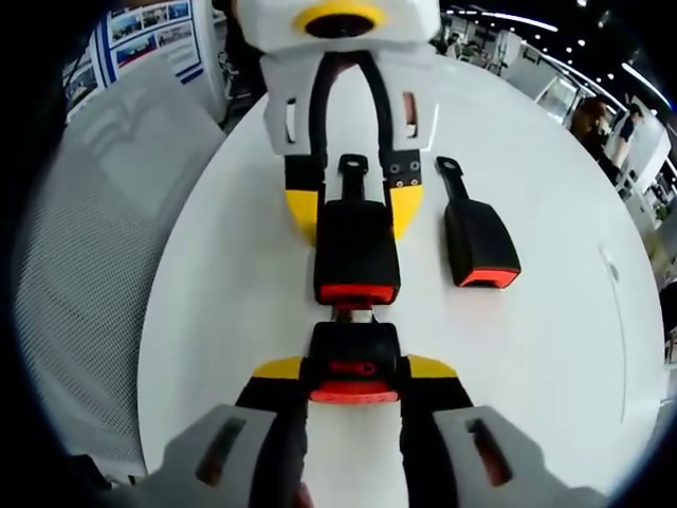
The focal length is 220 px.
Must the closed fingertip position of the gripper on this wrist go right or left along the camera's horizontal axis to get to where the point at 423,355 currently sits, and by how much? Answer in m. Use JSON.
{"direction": "right", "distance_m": 0.047}

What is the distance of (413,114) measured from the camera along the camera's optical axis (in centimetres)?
10.2

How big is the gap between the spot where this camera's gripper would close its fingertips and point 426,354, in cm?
5.0

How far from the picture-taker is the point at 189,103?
0.190 m

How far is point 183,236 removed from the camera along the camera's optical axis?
0.175 meters

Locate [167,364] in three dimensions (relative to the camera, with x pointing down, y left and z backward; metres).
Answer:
(0.082, 0.139, -0.119)

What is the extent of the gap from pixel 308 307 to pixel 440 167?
0.639 ft

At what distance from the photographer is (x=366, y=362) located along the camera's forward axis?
0.105 metres

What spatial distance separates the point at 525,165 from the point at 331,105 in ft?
1.081

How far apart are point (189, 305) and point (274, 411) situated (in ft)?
0.426

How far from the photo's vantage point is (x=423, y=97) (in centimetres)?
9.4

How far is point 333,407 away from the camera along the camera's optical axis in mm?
115

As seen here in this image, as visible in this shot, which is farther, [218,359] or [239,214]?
[239,214]

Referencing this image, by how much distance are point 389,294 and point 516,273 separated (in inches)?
3.88

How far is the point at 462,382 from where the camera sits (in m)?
0.121

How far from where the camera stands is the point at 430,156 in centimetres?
23.2

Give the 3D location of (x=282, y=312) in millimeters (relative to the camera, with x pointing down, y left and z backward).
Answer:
(36, 42, -145)

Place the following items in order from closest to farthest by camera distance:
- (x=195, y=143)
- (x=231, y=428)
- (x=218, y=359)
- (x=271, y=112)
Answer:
1. (x=231, y=428)
2. (x=271, y=112)
3. (x=218, y=359)
4. (x=195, y=143)

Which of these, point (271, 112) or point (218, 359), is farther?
point (218, 359)

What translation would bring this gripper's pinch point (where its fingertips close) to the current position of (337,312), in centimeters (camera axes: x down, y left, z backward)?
(-3.0, 0.9, -0.7)

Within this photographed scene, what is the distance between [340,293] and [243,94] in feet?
5.926

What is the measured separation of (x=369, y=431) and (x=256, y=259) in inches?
5.73

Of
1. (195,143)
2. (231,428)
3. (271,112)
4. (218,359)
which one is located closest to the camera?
(231,428)

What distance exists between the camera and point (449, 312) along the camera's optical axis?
145 millimetres

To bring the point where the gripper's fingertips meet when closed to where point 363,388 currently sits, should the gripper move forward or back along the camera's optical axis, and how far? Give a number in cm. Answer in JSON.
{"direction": "back", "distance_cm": 2.5}

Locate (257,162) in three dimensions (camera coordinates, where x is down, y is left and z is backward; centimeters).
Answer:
(-11.0, 10.0, -22.3)
